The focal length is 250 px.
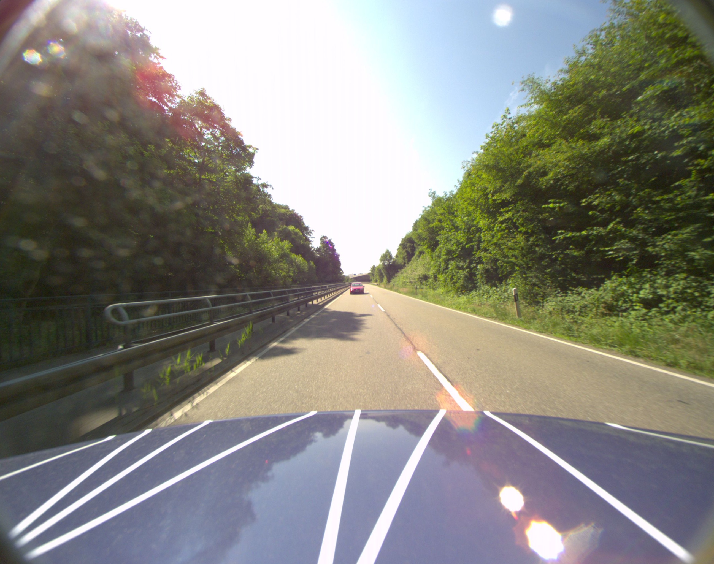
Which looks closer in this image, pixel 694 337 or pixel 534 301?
pixel 694 337

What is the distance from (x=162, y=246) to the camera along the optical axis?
15761 mm

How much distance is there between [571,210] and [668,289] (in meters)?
2.94

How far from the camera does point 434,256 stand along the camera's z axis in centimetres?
2300

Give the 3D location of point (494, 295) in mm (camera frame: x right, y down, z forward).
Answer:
(6998, 543, 12916)

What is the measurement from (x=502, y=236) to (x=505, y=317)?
455 centimetres

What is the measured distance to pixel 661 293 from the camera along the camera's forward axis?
18.4ft

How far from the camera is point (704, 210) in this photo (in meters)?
4.89

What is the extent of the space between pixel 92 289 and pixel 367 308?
13.6 metres

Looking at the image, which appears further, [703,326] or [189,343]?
[703,326]

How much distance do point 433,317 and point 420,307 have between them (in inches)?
160

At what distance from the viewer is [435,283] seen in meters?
22.7

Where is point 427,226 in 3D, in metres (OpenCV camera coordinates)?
(6.03, -5.12, 21.87)

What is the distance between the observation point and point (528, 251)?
9.40 meters

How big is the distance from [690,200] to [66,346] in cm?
1274

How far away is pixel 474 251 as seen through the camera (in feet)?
50.2

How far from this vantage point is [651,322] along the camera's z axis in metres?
5.92

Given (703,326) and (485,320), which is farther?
(485,320)

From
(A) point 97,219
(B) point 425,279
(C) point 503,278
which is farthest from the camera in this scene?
(B) point 425,279

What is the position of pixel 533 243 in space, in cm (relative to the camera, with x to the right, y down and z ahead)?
(647, -154, 926)

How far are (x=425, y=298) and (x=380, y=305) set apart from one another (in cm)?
465

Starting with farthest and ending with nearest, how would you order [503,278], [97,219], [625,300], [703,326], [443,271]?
[443,271] → [503,278] → [97,219] → [625,300] → [703,326]

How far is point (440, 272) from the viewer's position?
20178mm
